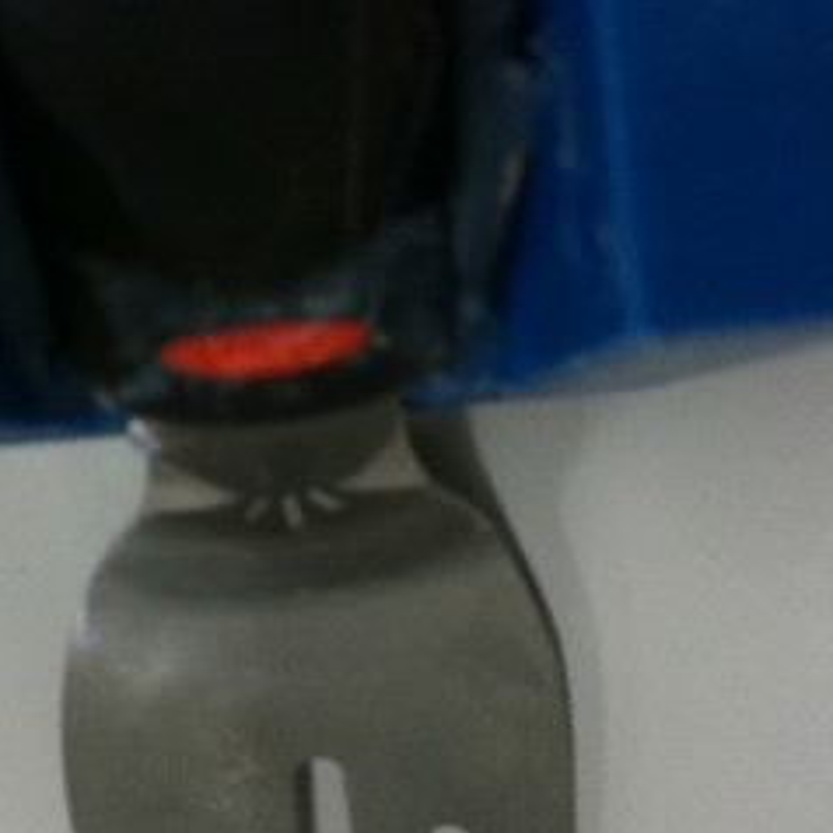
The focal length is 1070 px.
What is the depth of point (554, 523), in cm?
9.0
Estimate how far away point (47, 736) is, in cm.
9.5
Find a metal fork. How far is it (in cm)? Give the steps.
Location: (316, 624)
Opposite edges: (75, 638), (551, 638)
Size in the image = 551 - 75 = 476 px
True size ~ 3.8 cm
Depth = focal length * true size / size in the image = 1070 * 3.8 / 476 = 8.5 cm
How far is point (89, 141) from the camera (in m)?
0.041
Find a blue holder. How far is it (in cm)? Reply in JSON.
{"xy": [659, 176], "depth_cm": 3.5}
